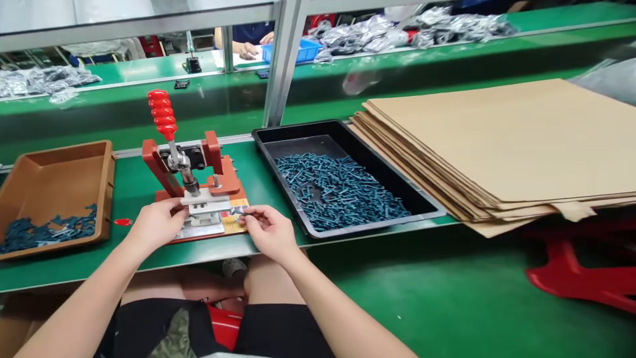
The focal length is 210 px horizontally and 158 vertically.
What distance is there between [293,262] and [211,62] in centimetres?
125.1

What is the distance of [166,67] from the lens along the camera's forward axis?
2.457 meters

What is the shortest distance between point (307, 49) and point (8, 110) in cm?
142.5

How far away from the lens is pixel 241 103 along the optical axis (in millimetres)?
1077

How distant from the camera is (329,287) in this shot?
1.172 feet

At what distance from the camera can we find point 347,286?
118.3 cm

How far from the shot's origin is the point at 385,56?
4.234 ft

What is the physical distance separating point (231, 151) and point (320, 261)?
956 mm

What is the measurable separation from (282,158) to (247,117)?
747 mm

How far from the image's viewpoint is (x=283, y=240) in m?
0.347

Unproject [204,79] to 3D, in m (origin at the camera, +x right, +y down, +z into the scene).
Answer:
(-0.528, -0.679, 0.918)

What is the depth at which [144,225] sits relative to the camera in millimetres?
237

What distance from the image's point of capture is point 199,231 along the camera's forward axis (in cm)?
35.7

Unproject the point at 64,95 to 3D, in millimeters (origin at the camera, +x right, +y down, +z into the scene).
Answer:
(-1025, -492, 525)

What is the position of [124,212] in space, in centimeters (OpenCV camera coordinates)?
(-41.5, 10.7, 34.4)

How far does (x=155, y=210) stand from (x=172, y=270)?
39.5 cm

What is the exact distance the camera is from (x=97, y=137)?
0.687 meters
